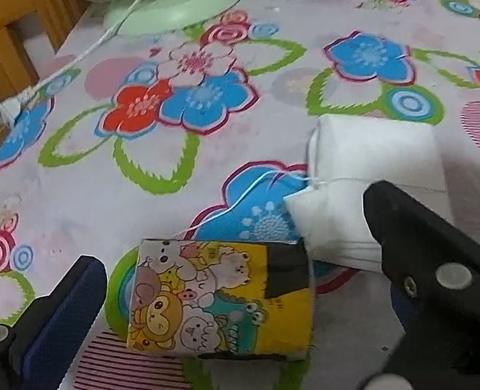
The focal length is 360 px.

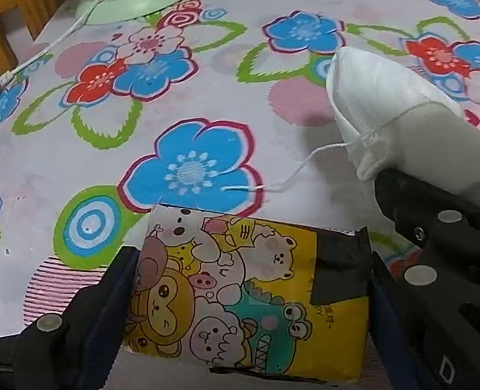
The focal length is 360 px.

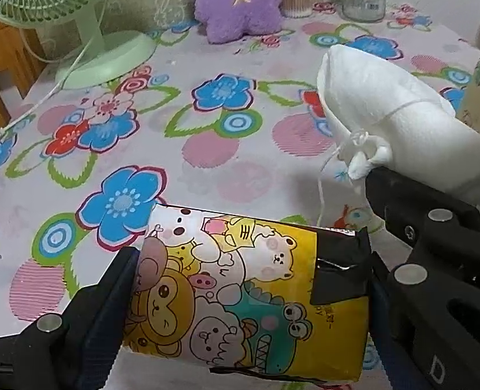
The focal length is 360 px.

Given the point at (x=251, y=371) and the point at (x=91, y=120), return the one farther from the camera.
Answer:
the point at (x=91, y=120)
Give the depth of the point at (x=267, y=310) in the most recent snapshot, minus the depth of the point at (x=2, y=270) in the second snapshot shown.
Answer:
-0.086 metres
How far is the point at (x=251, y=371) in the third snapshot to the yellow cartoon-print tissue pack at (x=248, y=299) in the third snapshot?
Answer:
around 0.021 metres
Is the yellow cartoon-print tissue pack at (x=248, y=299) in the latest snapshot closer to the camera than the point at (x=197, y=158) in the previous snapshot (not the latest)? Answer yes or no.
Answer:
yes
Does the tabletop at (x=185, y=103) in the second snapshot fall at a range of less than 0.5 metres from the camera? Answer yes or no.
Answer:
yes
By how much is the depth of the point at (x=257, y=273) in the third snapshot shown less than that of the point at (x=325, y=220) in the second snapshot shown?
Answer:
0.077 metres
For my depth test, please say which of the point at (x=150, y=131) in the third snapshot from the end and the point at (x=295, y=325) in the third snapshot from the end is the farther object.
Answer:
the point at (x=150, y=131) in the third snapshot from the end
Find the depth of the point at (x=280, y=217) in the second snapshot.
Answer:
around 0.185 metres
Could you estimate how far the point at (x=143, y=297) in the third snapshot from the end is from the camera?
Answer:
around 0.142 metres
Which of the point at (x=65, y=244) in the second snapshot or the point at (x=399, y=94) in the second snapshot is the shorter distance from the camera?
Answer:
the point at (x=399, y=94) in the second snapshot
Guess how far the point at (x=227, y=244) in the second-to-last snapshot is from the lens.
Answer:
around 0.109 metres
